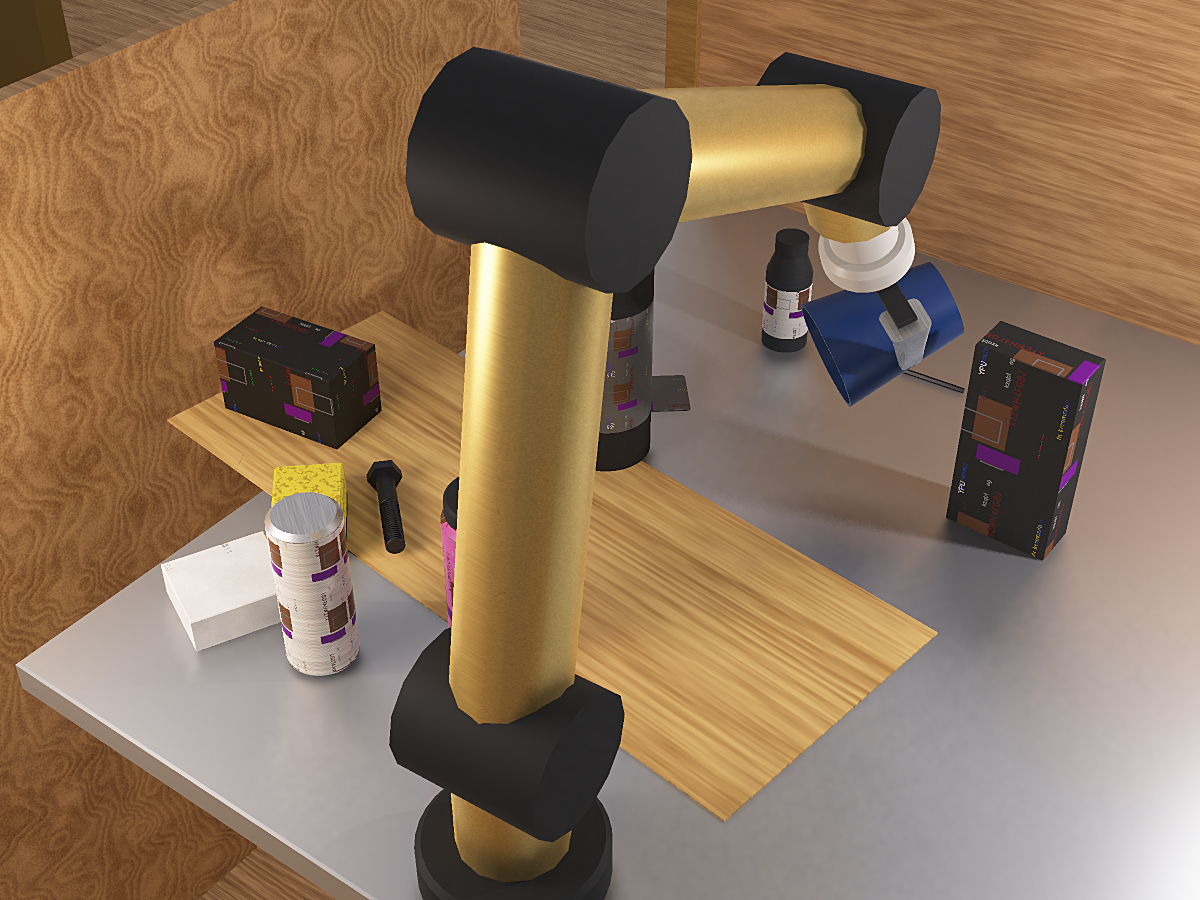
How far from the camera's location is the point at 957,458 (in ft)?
4.117

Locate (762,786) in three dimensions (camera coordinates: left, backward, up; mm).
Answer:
(-109, -1071, -225)

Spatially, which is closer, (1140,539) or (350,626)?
(350,626)

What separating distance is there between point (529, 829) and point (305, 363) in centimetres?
56.5

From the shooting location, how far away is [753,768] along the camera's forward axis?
1.083m

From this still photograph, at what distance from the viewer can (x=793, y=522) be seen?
1.290 metres

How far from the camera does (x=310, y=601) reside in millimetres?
1104

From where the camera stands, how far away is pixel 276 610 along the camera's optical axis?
1.189 meters

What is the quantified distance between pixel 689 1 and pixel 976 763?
1.785 metres

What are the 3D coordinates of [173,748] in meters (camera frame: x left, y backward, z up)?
(0.293, -1.099, -0.205)

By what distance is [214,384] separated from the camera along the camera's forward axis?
5.332 ft

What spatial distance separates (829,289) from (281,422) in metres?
0.551

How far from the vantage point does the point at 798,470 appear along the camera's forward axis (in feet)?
4.407

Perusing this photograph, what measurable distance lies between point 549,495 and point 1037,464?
0.528m

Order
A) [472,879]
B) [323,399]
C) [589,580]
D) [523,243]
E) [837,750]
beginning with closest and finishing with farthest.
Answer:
[523,243] < [472,879] < [837,750] < [589,580] < [323,399]

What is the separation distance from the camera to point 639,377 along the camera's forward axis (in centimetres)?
129.5

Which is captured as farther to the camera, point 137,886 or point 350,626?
point 137,886
